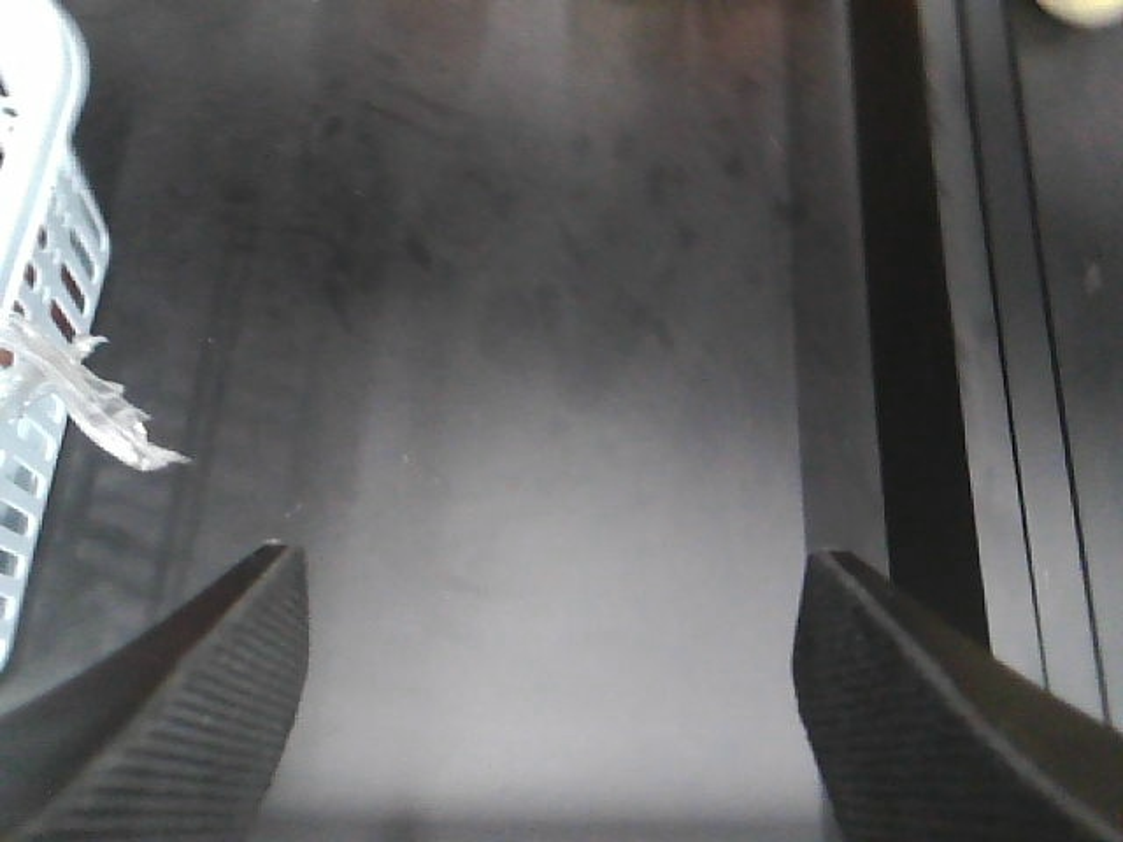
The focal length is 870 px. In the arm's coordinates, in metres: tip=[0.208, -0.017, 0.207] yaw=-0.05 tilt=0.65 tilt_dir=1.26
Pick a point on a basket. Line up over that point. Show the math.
Basket: pixel (32, 218)
Going straight down, the gripper lands at: (421, 614)
Gap right in the picture: about -0.140 m
Gap up in the picture: about 0.122 m
Picture right, in the arm's axes = (cos(yaw), sin(yaw)) = (cos(-0.05), sin(-0.05)) = (0.999, -0.050)
Picture up, in the arm's axes = (-sin(yaw), cos(yaw)) = (0.050, 0.999)
Move = gap right * picture right + gap up * picture up = -0.140 * (0.999, -0.050) + 0.122 * (0.050, 0.999) = (-0.134, 0.129) m
New position = tip + move = (0.208, -0.017) + (-0.134, 0.129) = (0.074, 0.112) m
Length of the move = sqrt((-0.134)^2 + 0.129^2) = 0.186 m
Already lined up (within 0.02 m)? 0.186 >= 0.02, so no
